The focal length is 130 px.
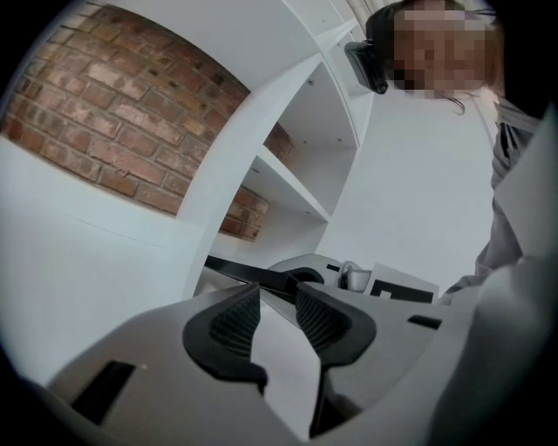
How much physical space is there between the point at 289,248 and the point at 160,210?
394mm

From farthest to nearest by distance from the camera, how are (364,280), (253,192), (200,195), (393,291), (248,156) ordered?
(253,192) → (200,195) → (248,156) → (364,280) → (393,291)

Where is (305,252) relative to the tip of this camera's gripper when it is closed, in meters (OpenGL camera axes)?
(0.061, -0.025, -0.226)

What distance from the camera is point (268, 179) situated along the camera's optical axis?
0.213 metres

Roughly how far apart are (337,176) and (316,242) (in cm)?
19.6

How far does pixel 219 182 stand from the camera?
0.142m

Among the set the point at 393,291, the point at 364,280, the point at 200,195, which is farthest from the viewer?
the point at 200,195

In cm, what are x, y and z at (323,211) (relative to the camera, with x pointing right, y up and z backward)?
(9.7, 2.4, -28.3)

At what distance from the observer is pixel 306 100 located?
0.251 metres

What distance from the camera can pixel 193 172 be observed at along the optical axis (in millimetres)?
339

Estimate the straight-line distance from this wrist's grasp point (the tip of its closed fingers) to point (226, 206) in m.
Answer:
0.096

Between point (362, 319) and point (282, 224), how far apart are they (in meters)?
0.364

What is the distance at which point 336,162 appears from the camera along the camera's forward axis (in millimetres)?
357

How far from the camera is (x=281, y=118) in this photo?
0.353 meters

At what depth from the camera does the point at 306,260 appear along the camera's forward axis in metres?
0.164

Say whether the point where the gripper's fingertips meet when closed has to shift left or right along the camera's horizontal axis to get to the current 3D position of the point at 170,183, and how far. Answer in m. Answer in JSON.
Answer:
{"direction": "left", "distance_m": 0.317}

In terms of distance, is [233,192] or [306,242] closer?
[233,192]

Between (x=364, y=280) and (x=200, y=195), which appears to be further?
(x=200, y=195)

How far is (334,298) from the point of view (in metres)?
0.075

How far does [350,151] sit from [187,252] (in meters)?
0.456

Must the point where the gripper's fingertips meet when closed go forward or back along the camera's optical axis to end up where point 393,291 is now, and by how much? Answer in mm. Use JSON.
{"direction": "back", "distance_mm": 31}

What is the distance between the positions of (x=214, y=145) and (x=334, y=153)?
0.341 m

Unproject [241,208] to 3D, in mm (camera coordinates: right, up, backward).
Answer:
(-147, 52, -496)

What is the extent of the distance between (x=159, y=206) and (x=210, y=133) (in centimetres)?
26.3

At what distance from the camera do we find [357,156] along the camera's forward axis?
33.5 centimetres

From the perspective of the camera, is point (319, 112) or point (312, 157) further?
point (312, 157)

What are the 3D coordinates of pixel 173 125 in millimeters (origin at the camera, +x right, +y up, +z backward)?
(-289, 264, -253)
